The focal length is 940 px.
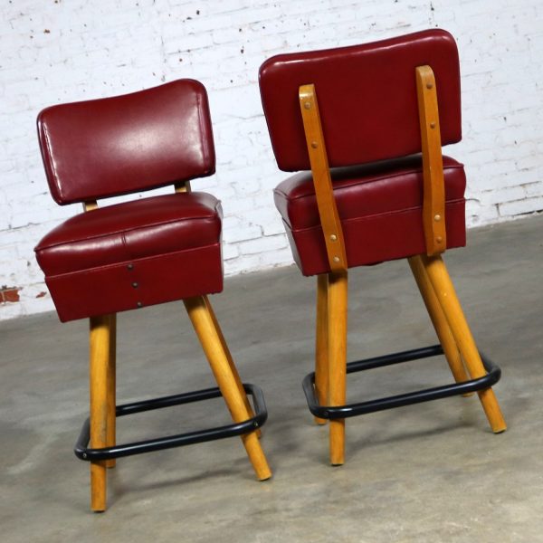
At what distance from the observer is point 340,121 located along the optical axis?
2059 mm

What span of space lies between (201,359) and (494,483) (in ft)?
5.48

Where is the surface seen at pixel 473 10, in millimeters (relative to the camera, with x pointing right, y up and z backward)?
(1057, 1364, -4930)

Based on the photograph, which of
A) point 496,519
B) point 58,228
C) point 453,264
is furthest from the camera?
point 453,264

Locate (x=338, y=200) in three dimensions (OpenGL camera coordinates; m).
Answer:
(0.15, 0.16, -2.12)

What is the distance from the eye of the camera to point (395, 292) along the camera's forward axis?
3977 mm

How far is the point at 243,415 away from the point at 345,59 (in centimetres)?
85

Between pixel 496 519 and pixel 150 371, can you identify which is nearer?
pixel 496 519

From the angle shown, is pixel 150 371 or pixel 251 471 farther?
pixel 150 371

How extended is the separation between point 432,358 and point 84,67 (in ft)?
9.06

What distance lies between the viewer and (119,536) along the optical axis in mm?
2062

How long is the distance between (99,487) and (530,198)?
3.51 m

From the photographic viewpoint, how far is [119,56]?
489cm

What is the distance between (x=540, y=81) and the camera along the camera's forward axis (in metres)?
5.02

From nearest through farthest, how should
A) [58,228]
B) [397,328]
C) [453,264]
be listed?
[58,228] → [397,328] → [453,264]

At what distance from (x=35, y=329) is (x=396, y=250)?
2852 millimetres

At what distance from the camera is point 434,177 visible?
209cm

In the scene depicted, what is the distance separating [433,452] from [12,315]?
334cm

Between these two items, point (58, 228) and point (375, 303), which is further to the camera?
point (375, 303)

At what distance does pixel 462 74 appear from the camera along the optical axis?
4.97 meters

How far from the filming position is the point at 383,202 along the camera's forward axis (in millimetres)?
2131

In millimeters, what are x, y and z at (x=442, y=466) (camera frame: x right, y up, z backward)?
(385, -438, -2117)

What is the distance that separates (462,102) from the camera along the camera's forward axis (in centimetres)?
500
